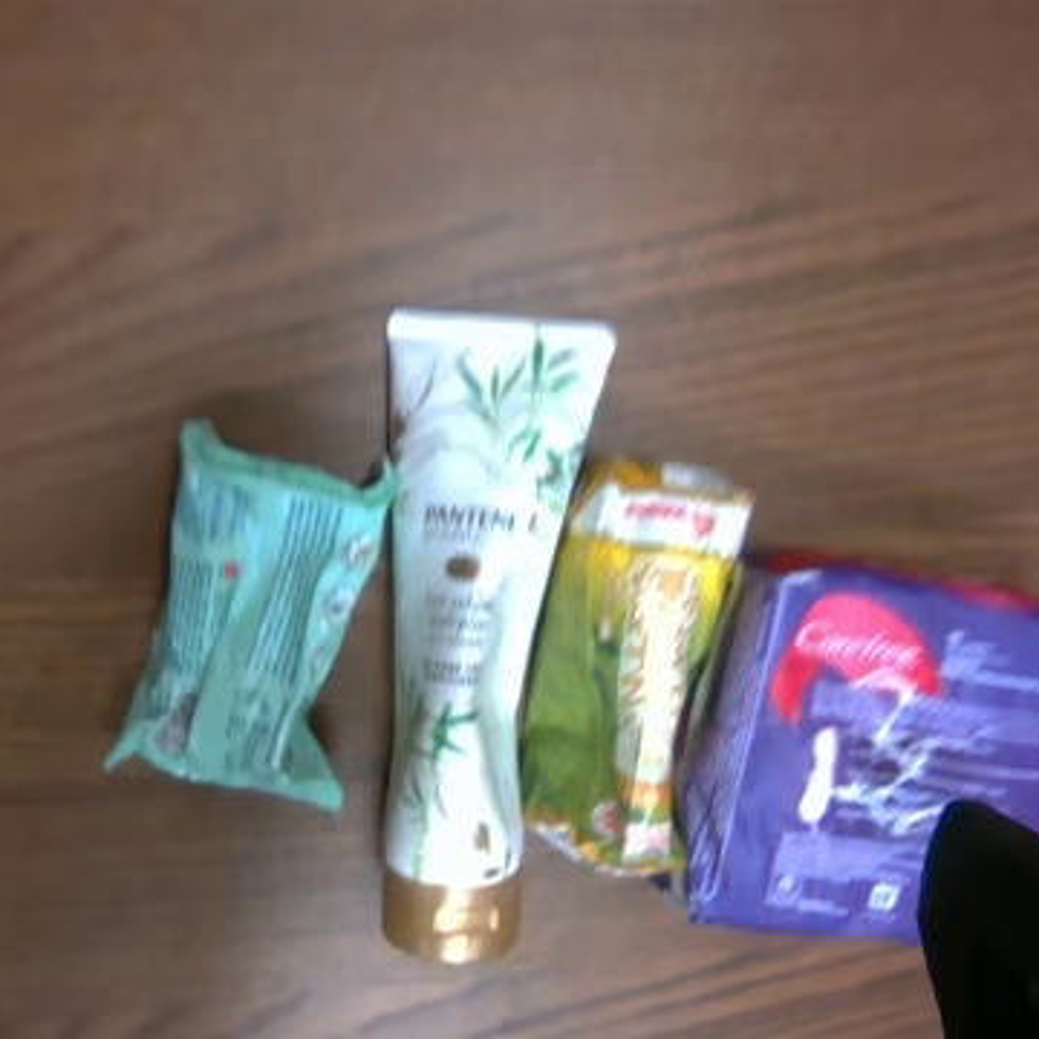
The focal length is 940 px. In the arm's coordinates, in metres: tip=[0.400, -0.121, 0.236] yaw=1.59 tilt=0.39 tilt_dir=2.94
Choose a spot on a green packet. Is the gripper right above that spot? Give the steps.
Green packet: pixel (278, 529)
Going straight down, the gripper lands at: (352, 573)
Offset right in the image ≈ -0.025 m
Offset up in the image ≈ 0.014 m
Image right, in the arm's axes = (cos(yaw), sin(yaw)) = (cos(1.59), sin(1.59)) = (-0.019, 1.000)
Image up, in the arm's axes = (-sin(yaw), cos(yaw)) = (-1.000, -0.019)
Move = offset right × image right + offset up × image up = -0.025 × (-0.019, 1.000) + 0.014 × (-1.000, -0.019) = (-0.014, -0.025) m
Goal = tip + move = (0.400, -0.121) + (-0.014, -0.025) = (0.386, -0.146) m
Length of the move = √((-0.014)² + (-0.025)²) = 0.029 m
Lined up (within 0.02 m)? 0.029 ≥ 0.02, so no
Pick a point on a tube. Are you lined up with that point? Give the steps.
Tube: pixel (497, 376)
Going straight down, the gripper lands at: (352, 573)
Offset right in the image ≈ 0.047 m
Offset up in the image ≈ 0.064 m
Image right, in the arm's axes = (cos(yaw), sin(yaw)) = (cos(1.59), sin(1.59)) = (-0.019, 1.000)
Image up, in the arm's axes = (-sin(yaw), cos(yaw)) = (-1.000, -0.019)
Move = offset right × image right + offset up × image up = 0.047 × (-0.019, 1.000) + 0.064 × (-1.000, -0.019) = (-0.065, 0.046) m
Goal = tip + move = (0.400, -0.121) + (-0.065, 0.046) = (0.335, -0.075) m
Length of the move = √((-0.065)² + 0.046²) = 0.080 m
Lined up (within 0.02 m)? 0.080 ≥ 0.02, so no
